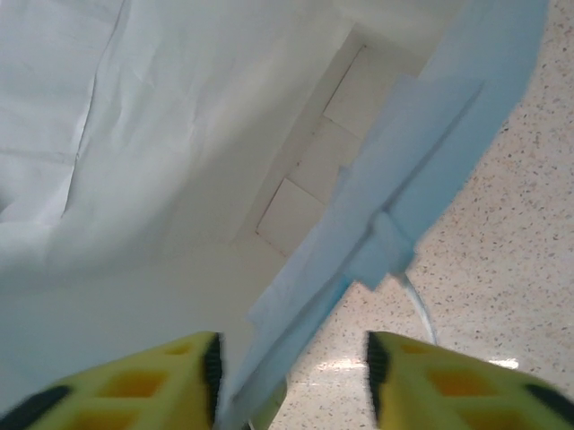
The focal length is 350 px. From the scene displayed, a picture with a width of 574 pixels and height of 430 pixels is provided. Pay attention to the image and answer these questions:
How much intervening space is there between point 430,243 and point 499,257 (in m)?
0.054

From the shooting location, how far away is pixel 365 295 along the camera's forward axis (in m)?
0.337

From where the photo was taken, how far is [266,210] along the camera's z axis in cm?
37.0

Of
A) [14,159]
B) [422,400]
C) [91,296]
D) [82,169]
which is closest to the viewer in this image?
[422,400]

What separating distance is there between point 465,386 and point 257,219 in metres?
0.308

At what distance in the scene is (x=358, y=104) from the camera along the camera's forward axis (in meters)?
0.317

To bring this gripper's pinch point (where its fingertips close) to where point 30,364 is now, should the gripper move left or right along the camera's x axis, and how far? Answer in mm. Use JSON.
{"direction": "left", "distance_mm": 108}

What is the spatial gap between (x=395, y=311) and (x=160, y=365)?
0.289 metres

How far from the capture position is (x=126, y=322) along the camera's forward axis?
0.619 ft

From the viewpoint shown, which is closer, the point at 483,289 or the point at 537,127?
the point at 537,127

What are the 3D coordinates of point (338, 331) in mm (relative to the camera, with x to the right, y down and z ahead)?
(51, 113, 353)

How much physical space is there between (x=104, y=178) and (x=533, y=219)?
30.0 centimetres

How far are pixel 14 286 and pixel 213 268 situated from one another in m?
0.137

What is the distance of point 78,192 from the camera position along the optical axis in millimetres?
170

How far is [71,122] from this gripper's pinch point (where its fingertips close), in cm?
13.8

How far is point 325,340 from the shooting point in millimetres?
360

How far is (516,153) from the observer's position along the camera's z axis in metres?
0.270

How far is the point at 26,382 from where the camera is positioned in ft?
0.456

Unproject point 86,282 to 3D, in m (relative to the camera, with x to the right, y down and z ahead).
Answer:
(-0.112, 0.036, 0.194)

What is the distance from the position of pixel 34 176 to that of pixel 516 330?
1.129 feet

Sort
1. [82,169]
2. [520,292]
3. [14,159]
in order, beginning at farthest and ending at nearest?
1. [520,292]
2. [82,169]
3. [14,159]

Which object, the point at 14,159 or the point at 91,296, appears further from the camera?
the point at 91,296

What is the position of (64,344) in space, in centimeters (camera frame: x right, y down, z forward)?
(-10.3, 5.8, 15.9)

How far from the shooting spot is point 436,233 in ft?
0.994

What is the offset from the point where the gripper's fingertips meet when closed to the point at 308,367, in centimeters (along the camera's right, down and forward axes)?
(2.0, 12.4, 27.9)

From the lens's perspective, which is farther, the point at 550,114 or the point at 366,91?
the point at 366,91

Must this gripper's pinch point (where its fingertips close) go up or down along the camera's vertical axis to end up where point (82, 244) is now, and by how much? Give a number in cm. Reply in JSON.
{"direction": "up", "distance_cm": 2.1}
